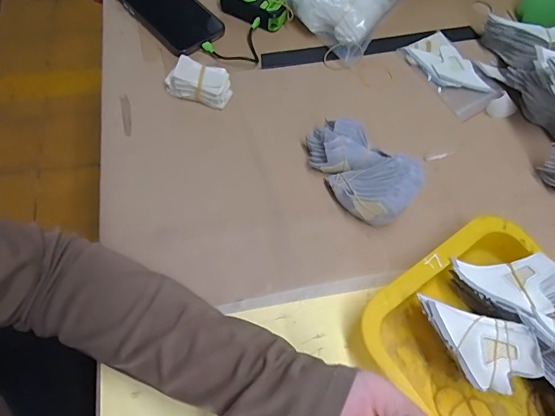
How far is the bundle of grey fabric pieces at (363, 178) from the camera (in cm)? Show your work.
Endpoints: (305, 137), (410, 203)
True span: about 13.3 cm
Span in pixels = sqrt((410 - 305)^2 + (203 - 137)^2) = 124 px
Focal length: about 420 px
Distance from the camera = focal length * true span / span in pixels = 420 * 13.3 / 124 = 45.0 cm
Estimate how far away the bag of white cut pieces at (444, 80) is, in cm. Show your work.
Endpoints: (416, 41), (484, 109)
True span: about 12.7 cm
Span in pixels = sqrt((484 - 416)^2 + (109 - 41)^2) = 96 px
Distance from the camera = focal length * true span / span in pixels = 420 * 12.7 / 96 = 55.6 cm
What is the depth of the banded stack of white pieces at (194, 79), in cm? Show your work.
Endpoints: (168, 74), (232, 95)
True span: about 8.1 cm
Span in pixels = sqrt((232 - 168)^2 + (95 - 74)^2) = 67 px
Distance from the camera = focal length * true span / span in pixels = 420 * 8.1 / 67 = 50.8 cm
